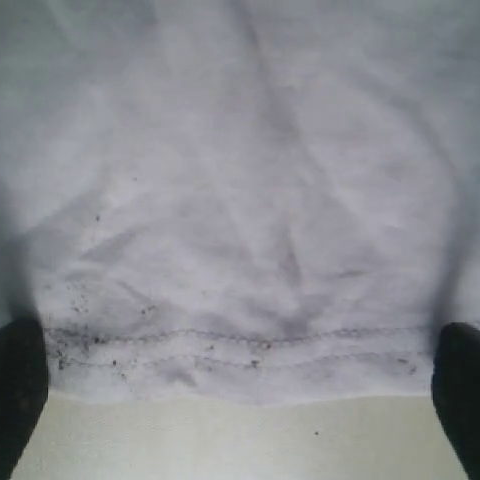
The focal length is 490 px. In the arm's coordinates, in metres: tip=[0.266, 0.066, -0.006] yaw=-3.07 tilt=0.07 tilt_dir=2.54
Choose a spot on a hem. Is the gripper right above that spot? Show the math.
Hem: pixel (242, 345)
Going straight down, the gripper lands at: (245, 348)
Error right in the image ≈ -0.001 m
Error up in the image ≈ 0.001 m
Image right, in the arm's axes = (cos(yaw), sin(yaw)) = (cos(-3.07), sin(-3.07)) = (-0.997, -0.072)
Image up, in the arm's axes = (-sin(yaw), cos(yaw)) = (0.072, -0.997)
Move = error right × image right + error up × image up = -0.001 × (-0.997, -0.072) + 0.001 × (0.072, -0.997) = (0.001, -0.001) m
Target = tip + move = (0.266, 0.066) + (0.001, -0.001) = (0.267, 0.065) m
Length of the move = √(0.001² + (-0.001)²) = 0.001 m
Lined up (within 0.02 m)? 0.001 < 0.02, so yes
